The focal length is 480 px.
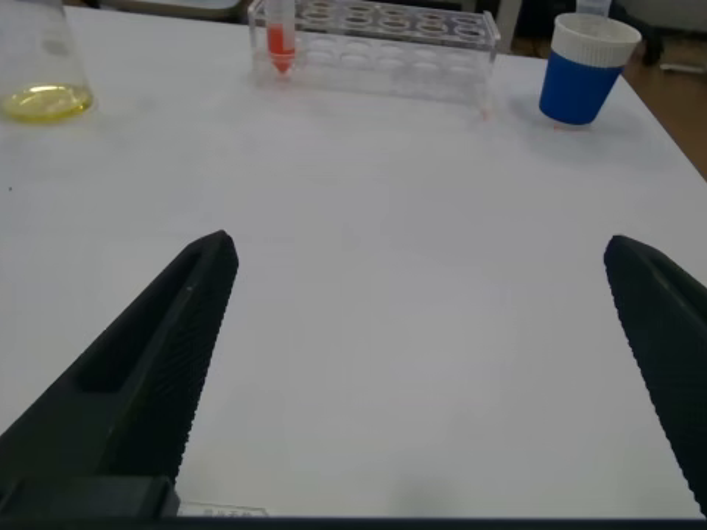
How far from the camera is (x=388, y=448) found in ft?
0.75

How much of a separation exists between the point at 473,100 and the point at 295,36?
0.20m

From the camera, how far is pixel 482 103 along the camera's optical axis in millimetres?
498

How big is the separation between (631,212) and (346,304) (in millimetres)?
254

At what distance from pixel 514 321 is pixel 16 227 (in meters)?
0.33

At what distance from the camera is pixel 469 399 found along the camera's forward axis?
250mm

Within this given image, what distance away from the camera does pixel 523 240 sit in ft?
1.14

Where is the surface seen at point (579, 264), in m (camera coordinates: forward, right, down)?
(0.330, 0.161, -0.001)

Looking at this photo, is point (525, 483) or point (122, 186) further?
point (122, 186)

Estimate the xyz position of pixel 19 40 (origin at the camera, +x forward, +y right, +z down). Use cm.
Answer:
(38.5, -25.7, -17.3)

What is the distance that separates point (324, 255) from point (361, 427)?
0.13 meters

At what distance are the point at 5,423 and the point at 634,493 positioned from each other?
0.30 metres

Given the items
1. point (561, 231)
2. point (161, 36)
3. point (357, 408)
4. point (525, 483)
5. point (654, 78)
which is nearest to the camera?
point (525, 483)

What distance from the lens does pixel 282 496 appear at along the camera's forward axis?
212mm

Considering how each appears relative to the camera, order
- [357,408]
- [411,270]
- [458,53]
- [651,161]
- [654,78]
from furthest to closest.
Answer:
[654,78]
[458,53]
[651,161]
[411,270]
[357,408]

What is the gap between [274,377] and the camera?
0.840 feet

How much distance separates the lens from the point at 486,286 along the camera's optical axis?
1.019ft

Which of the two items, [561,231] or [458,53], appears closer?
[561,231]

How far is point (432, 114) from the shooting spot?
0.48 m

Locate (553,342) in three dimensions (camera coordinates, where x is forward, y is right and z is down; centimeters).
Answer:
(27.9, 12.0, 4.6)

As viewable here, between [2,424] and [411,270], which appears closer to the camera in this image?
[2,424]

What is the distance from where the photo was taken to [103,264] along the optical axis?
31.0cm

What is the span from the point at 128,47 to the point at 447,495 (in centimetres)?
57.1
